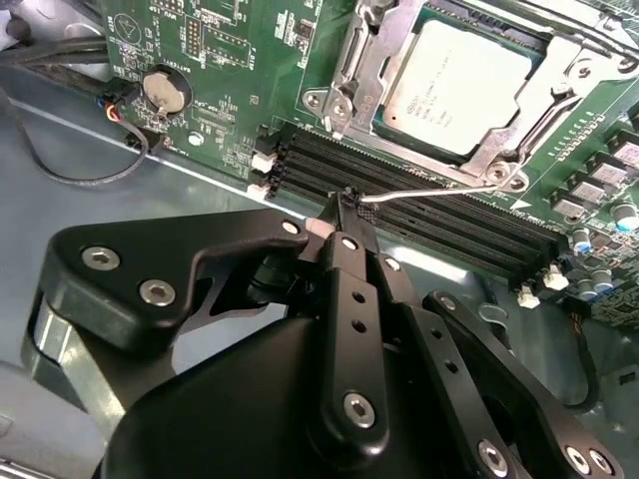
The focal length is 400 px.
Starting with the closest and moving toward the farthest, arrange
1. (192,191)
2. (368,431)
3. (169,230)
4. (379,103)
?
1. (368,431)
2. (169,230)
3. (379,103)
4. (192,191)

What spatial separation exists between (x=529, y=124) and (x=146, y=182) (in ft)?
0.574

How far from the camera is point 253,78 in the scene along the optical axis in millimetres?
167

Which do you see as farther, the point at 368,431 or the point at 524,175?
the point at 524,175

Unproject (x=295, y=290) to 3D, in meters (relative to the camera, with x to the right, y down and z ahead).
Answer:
(-0.007, 0.015, 0.113)

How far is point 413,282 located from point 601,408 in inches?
4.14

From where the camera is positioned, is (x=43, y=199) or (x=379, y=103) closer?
(x=379, y=103)

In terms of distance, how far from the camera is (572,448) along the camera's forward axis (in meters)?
0.079

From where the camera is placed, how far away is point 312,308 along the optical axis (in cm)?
10.0

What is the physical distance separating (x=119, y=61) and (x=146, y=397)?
17.3 cm

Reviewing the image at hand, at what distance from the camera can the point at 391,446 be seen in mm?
68

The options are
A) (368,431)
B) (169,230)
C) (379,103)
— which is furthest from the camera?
(379,103)

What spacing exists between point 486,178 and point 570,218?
0.046 m

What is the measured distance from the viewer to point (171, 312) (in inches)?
2.71

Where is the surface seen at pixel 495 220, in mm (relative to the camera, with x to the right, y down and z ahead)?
(82, -8, 183)

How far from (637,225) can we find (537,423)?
0.119m

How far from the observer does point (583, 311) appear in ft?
0.689

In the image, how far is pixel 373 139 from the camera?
17.1cm

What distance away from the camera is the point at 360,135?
172mm

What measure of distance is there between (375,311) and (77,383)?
6.1cm

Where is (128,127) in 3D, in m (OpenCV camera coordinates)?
(-0.090, -0.052, 0.185)

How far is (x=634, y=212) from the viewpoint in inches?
6.25
